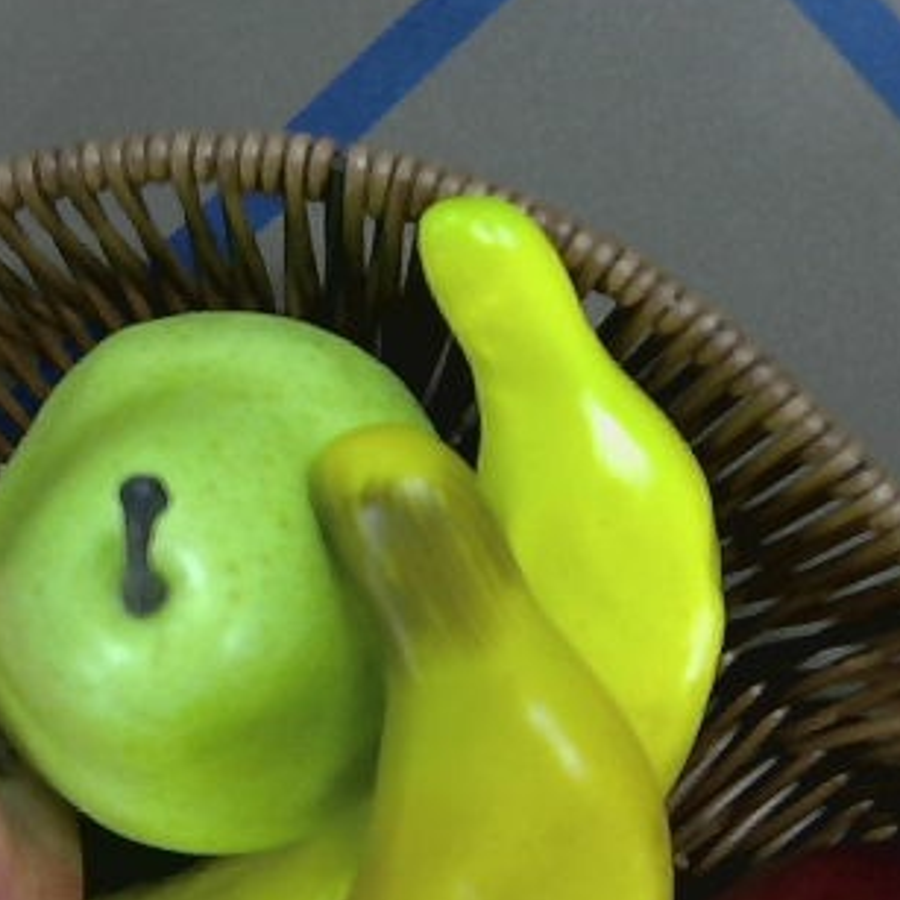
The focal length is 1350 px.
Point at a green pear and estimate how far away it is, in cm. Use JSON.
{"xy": [159, 628], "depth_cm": 14.4}
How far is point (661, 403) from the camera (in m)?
0.19
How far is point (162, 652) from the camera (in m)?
0.14
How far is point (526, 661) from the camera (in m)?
0.15
